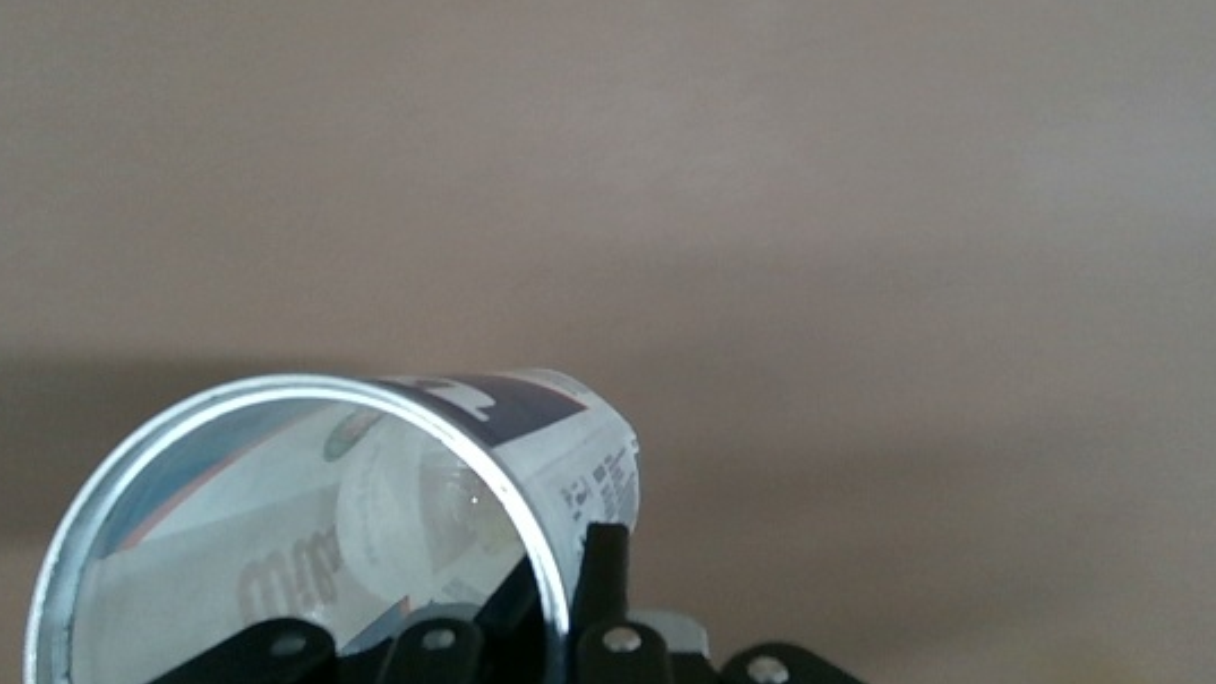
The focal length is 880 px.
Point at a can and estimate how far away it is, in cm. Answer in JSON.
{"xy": [343, 503], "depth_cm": 20.4}
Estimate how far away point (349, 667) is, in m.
0.11
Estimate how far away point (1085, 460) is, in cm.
64.5
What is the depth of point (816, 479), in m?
0.55
